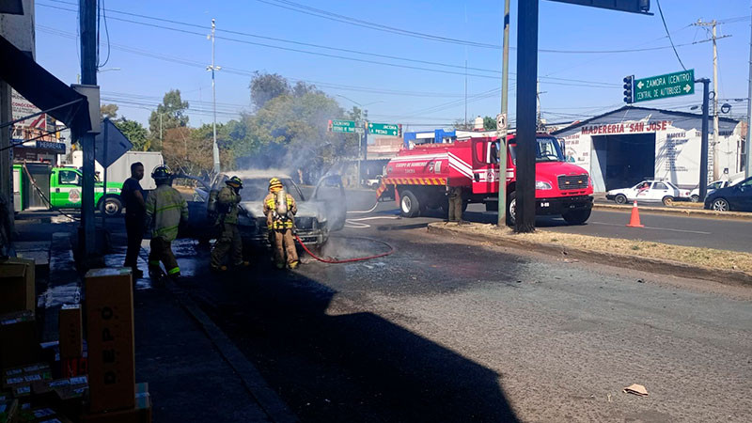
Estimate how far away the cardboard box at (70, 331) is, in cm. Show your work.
Edges: (70, 304), (70, 358)
True size ≈ 32.3 cm
Apparent size = 358 - 304 = 54 px
Focal length ≈ 580 px
Distance = focal length * true size / apparent size = 580 * 32.3 / 54 = 346.9 cm
